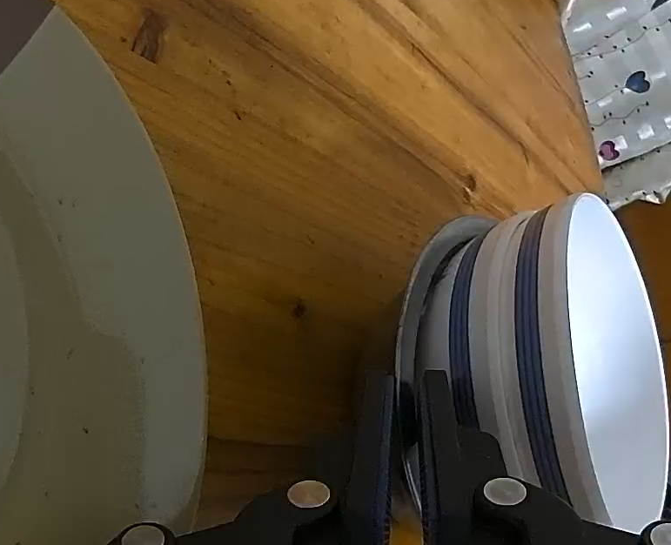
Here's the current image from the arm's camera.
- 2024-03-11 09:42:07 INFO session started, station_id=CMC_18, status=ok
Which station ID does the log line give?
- CMC_18
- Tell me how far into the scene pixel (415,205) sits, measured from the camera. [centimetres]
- 22.2 cm.
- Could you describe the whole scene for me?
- A dark two-fingered gripper reaches in from the bottom edge over a wooden surface with visible knots and grain. Between and beside its fingers is a grey rim next to a round, white-interior piece of tableware with blue and beige bands, and a large pale dish with small specks fills the left side. In the top right corner there is pale patterned fabric with small hearts.
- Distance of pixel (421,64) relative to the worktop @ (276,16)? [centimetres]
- I'd say 9.9 cm.
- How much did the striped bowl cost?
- Can't tell from the photo.
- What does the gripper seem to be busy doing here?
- Apparently gripping or placing tableware.
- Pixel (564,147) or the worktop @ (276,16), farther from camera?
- The more distant is pixel (564,147).
